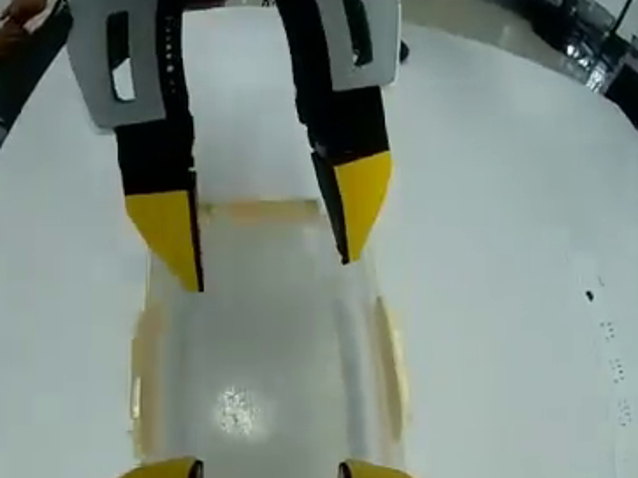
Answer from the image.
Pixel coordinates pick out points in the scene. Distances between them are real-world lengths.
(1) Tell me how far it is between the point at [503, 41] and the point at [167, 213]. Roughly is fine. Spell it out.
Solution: One hundred forty-four inches.
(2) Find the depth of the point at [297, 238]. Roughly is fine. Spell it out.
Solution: Eleven inches.
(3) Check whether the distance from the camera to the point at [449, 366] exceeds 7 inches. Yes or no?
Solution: Yes.
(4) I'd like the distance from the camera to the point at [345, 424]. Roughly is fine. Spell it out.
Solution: Eight inches.
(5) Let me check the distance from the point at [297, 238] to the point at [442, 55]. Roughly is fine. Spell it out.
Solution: Seventeen inches.
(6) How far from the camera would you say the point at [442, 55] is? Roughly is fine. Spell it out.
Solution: Twenty inches.
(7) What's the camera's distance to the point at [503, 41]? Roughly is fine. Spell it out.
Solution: One hundred eight inches.
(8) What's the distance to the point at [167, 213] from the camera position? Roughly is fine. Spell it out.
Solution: Four inches.
